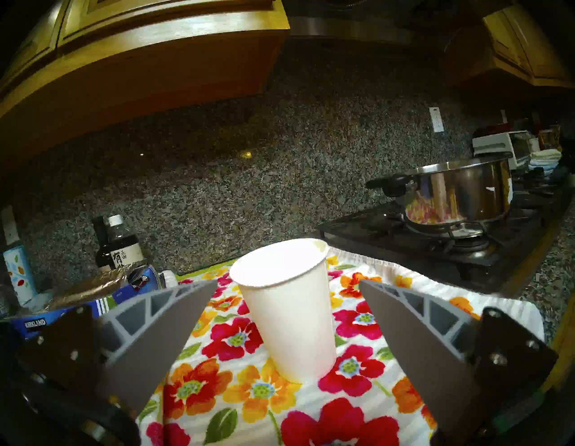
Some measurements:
quick check: the spot at pixel (300, 313) or the spot at pixel (282, 189) closer to cam?
The spot at pixel (300, 313).
How far away does the cup at (289, 311) sit from the point where this was shot?
0.149 metres.
Depth to the steel pot at (457, 193), please.
0.277 metres.
Is the separation between the spot at pixel (212, 426) and the camera under 0.08 metres? (Y/N)
N.
Is the spot at pixel (85, 214) nearer the camera than the spot at pixel (375, 159) is? (Y/N)
Y.
the depth at the spot at pixel (298, 415)?
0.142 metres.
How far is the spot at pixel (276, 285) from where the picture was taken?
0.142 metres.
how far is the steel pot at (457, 193) from the cup at (289, 311) in real life
0.287 metres.
